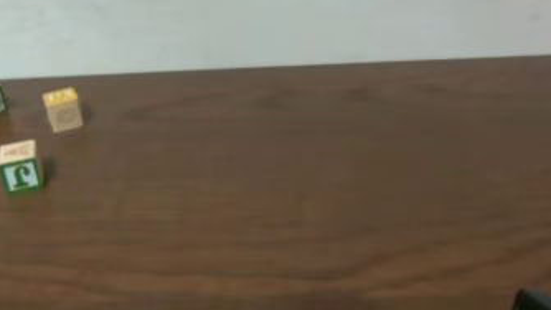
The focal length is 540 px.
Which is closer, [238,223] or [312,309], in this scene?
[312,309]

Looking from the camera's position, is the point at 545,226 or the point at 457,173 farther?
the point at 457,173

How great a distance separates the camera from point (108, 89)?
57.4cm

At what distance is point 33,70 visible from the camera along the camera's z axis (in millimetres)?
605

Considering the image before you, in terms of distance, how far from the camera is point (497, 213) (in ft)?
1.26

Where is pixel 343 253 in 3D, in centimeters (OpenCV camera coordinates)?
(4.4, 6.3, 35.3)

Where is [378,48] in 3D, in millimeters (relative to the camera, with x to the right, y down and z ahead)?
(114, -119, 608)

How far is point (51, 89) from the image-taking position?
1.895 ft

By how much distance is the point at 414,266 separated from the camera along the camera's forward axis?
0.34 m

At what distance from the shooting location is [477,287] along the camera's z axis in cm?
32.6

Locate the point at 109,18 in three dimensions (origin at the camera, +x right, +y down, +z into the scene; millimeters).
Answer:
(-183, -150, 575)

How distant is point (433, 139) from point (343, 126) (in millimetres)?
77

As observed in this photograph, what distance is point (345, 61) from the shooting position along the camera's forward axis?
2.016 feet

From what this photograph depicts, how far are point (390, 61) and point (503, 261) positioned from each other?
322 millimetres

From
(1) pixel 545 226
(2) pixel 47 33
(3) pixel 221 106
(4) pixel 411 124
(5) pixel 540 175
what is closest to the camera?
(1) pixel 545 226

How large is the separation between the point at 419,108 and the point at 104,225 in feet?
1.02

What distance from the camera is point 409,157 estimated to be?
44.8 cm

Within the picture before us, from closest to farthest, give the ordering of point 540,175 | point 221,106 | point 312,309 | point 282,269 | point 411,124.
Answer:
point 312,309
point 282,269
point 540,175
point 411,124
point 221,106

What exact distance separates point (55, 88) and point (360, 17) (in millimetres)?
347

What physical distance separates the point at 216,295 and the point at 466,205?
0.628ft

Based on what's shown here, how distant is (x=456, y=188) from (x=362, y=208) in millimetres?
75

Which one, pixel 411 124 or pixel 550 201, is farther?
pixel 411 124

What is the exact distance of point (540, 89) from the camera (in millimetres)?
546
